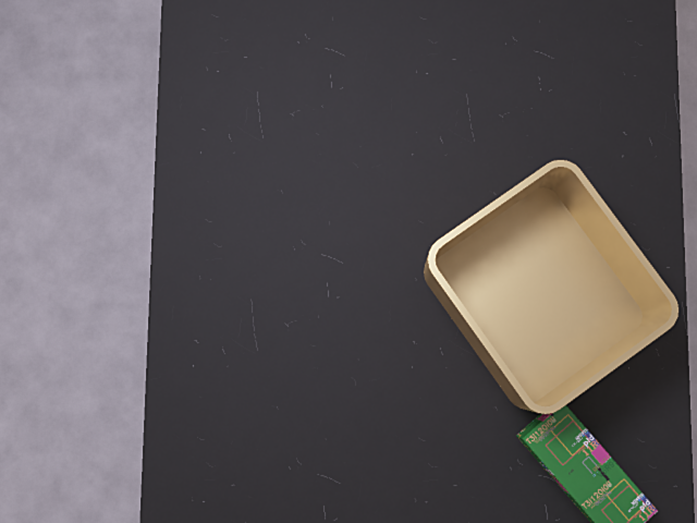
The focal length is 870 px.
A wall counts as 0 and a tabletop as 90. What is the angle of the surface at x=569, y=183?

~0 degrees.

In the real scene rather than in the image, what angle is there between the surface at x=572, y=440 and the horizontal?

~0 degrees.

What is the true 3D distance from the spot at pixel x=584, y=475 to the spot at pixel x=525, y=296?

~19.0 centimeters.

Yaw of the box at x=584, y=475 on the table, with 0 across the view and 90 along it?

~50 degrees.

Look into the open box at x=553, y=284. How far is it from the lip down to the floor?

~9.5 centimeters.

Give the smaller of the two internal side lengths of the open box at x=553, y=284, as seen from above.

~16.2 centimeters.

